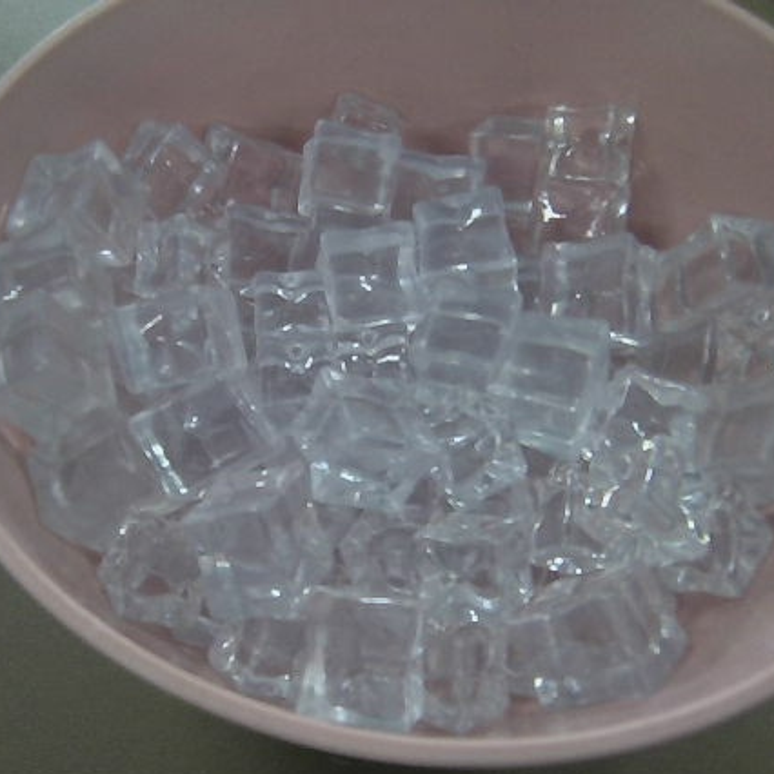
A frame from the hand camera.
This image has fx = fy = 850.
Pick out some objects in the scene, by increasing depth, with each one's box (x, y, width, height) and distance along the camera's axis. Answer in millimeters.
- clear plastic ice cube: [422, 621, 87, 113]; 158 mm
- clear plastic ice cube: [296, 590, 127, 140]; 160 mm
- clear plastic ice cube: [507, 569, 180, 140]; 163 mm
- clear plastic ice cube: [184, 461, 148, 160]; 171 mm
- clear plastic ice cube: [27, 416, 133, 135]; 175 mm
- clear plastic ice cube: [129, 378, 153, 118]; 184 mm
- clear plastic ice cube: [293, 369, 152, 143]; 185 mm
- clear plastic ice cube: [489, 313, 120, 147]; 190 mm
- clear plastic ice cube: [109, 285, 136, 109]; 195 mm
- clear plastic ice cube: [536, 233, 120, 114]; 204 mm
- clear plastic ice cube: [318, 222, 105, 107]; 206 mm
- clear plastic ice cube: [412, 187, 106, 100]; 208 mm
- clear plastic ice cube: [122, 120, 101, 98]; 214 mm
- clear plastic ice cube: [298, 120, 104, 96]; 226 mm
- clear plastic ice cube: [205, 125, 97, 88]; 227 mm
- clear plastic ice cube: [391, 149, 94, 71]; 228 mm

